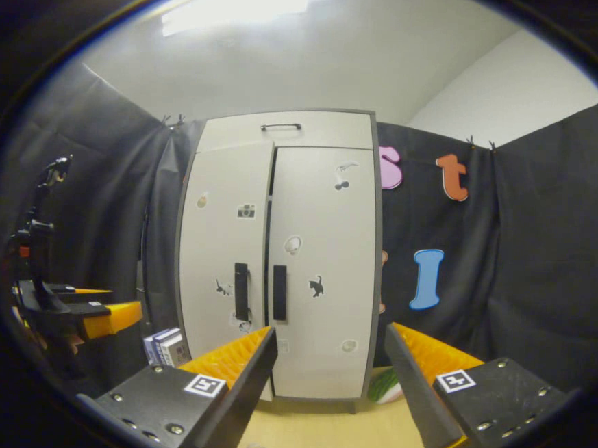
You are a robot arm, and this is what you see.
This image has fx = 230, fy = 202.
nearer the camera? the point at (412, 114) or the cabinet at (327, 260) the cabinet at (327, 260)
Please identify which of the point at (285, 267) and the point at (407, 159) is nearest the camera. the point at (285, 267)
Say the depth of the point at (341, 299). 48.9 cm
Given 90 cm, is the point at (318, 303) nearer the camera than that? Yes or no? yes
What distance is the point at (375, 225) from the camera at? 50.9 cm
